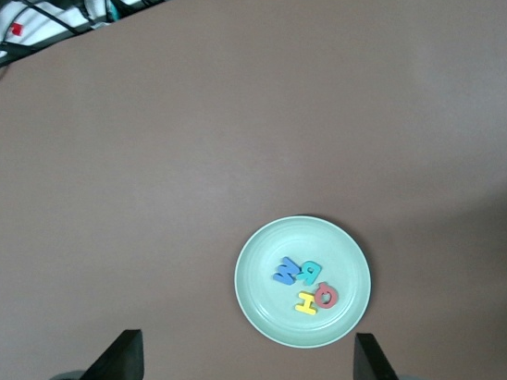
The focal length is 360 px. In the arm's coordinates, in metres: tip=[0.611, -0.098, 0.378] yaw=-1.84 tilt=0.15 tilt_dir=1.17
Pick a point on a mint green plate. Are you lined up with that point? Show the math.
Mint green plate: at (301, 239)
Spot straight below the gripper: (304, 239)
Offset right in the picture ~ -0.005 m
Offset up in the picture ~ 0.001 m
Picture right, in the arm's axes = (cos(yaw), sin(yaw)) = (cos(-1.84), sin(-1.84)) = (-0.266, -0.964)
Picture up, in the arm's axes = (-sin(yaw), cos(yaw)) = (0.964, -0.266)
Move = offset right * picture right + offset up * picture up = -0.005 * (-0.266, -0.964) + 0.001 * (0.964, -0.266) = (0.002, 0.005) m
Target = tip + move = (0.611, -0.098) + (0.002, 0.005) = (0.613, -0.093) m
Length of the move = sqrt(0.002**2 + 0.005**2) = 0.005 m
Lined up (within 0.02 m)? 0.005 < 0.02, so yes
